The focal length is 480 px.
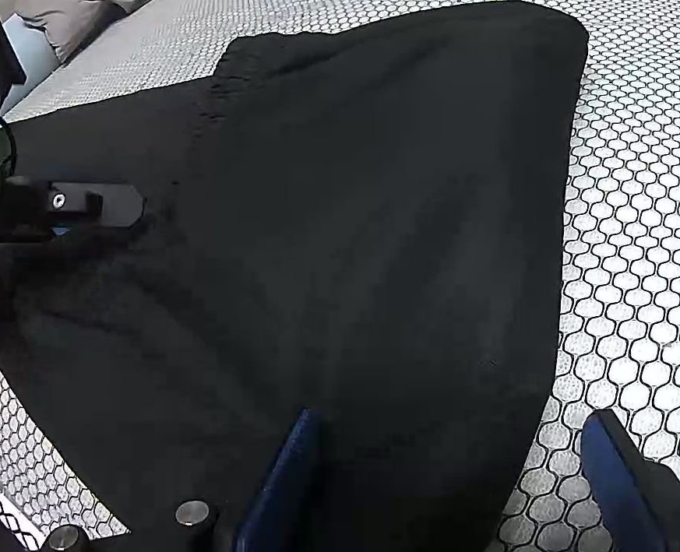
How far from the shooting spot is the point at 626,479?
74mm

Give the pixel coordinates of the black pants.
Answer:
(351, 245)

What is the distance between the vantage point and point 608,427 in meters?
0.09

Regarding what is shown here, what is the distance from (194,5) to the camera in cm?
64.8

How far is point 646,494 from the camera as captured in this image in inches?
2.64

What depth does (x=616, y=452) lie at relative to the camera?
81 millimetres
